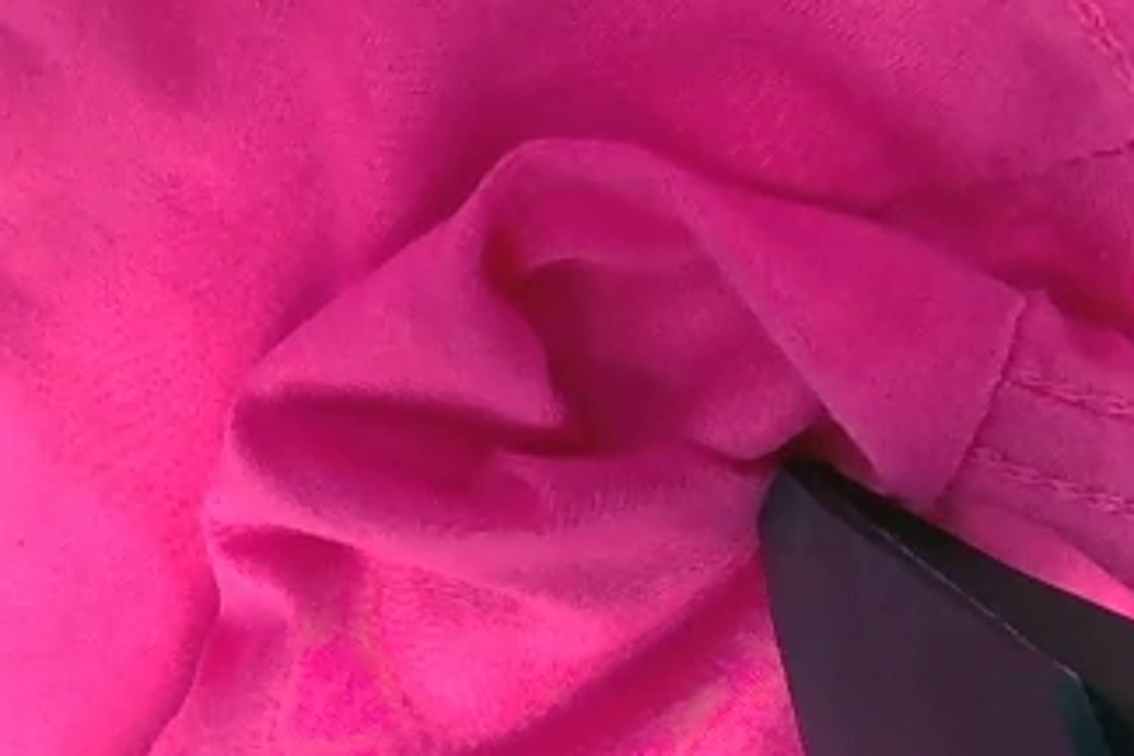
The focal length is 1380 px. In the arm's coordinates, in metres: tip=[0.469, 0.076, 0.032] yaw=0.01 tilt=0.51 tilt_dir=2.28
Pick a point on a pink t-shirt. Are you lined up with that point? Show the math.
Pink t-shirt: at (572, 5)
Where the gripper would land: (361, 500)
Gap right in the picture ≈ 0.017 m
Gap up in the picture ≈ 0.054 m
Picture right, in the arm's axes = (cos(yaw), sin(yaw)) = (cos(0.01), sin(0.01)) = (1.000, 0.010)
Picture up, in the arm's axes = (-sin(yaw), cos(yaw)) = (-0.010, 1.000)
Move = gap right × picture right + gap up × picture up = 0.017 × (1.000, 0.010) + 0.054 × (-0.010, 1.000) = (0.016, 0.054) m
New position = tip + move = (0.469, 0.076) + (0.016, 0.054) = (0.485, 0.130) m
Length of the move = √(0.016² + 0.054²) = 0.056 m
Lined up (within 0.02 m)? 0.056 ≥ 0.02, so no
